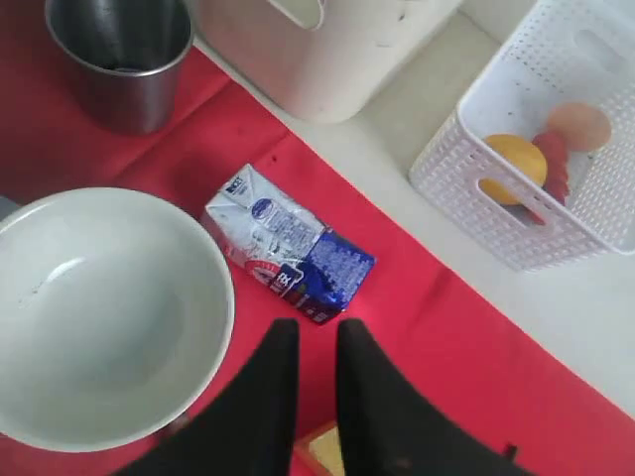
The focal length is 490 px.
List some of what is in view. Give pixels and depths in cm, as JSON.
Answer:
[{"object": "small blue-white carton", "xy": [288, 248], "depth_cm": 28.6}, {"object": "round white bowl", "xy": [99, 317], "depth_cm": 28.1}]

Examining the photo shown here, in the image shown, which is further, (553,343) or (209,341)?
(553,343)

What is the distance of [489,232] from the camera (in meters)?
0.37

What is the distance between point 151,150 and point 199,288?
0.367 feet

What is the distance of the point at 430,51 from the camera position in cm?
45.1

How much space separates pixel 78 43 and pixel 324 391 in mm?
262

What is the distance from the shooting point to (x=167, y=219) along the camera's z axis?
10.66 inches

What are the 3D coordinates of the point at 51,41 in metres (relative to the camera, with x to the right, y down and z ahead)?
(-0.181, -0.121, 0.338)

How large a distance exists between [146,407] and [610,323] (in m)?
0.35

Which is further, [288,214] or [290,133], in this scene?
[290,133]

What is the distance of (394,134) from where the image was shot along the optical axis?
402mm

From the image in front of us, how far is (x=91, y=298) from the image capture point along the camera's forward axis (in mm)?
283

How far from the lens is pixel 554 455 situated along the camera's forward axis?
334 mm

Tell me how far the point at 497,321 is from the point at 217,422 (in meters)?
0.33

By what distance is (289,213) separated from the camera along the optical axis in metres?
0.29

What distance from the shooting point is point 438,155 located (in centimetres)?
34.5

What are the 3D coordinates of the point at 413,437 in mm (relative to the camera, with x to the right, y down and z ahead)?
(14, 31, 70)

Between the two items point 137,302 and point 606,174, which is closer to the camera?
point 137,302
